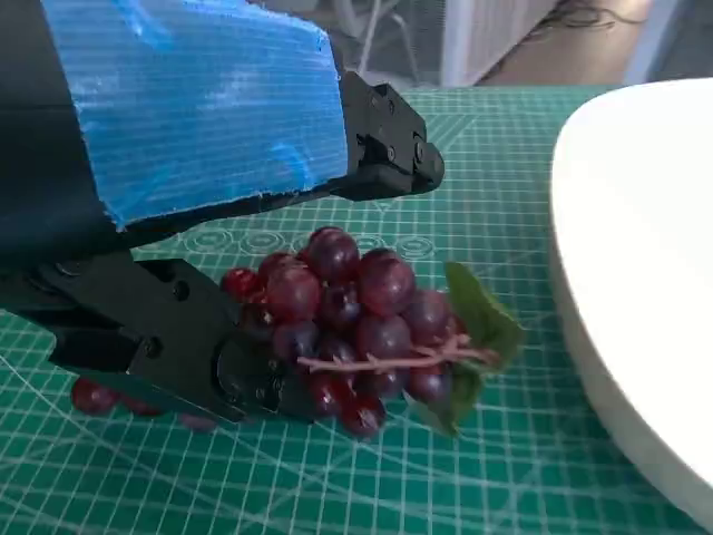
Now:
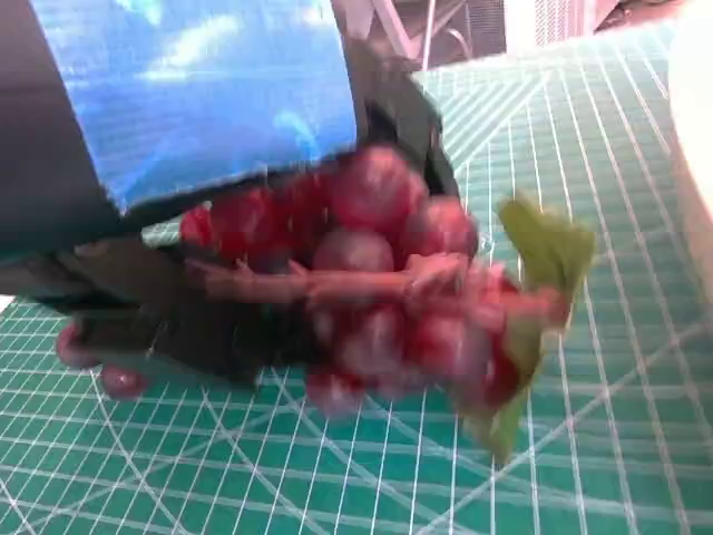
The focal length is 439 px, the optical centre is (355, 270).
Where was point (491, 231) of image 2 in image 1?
[431, 236]
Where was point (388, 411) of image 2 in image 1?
hidden
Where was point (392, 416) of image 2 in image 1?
hidden
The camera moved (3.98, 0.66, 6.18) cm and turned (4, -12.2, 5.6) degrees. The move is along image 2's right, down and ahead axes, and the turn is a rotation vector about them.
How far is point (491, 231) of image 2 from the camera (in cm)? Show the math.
Match in image 1: (431, 236)
Lens distortion: small
Corrected for the turn = (431, 236) rotated by (-4, 12.2, -5.6) degrees = (529, 253)
Shift in x = 529 − 491 = 38 px
Pixels from centre = 529 − 355 = 174 px
Depth = (focal length × move right − pixels from centre × move ahead) / shift = (439 × 3.98 − 174 × 6.18) / 38 = (1747.22 − 1075.32) / 38 = 671.9 / 38 = 17.7 cm
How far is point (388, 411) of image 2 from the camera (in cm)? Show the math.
Match in image 1: hidden, so can't triangulate
Depth ≈ 13.1 cm
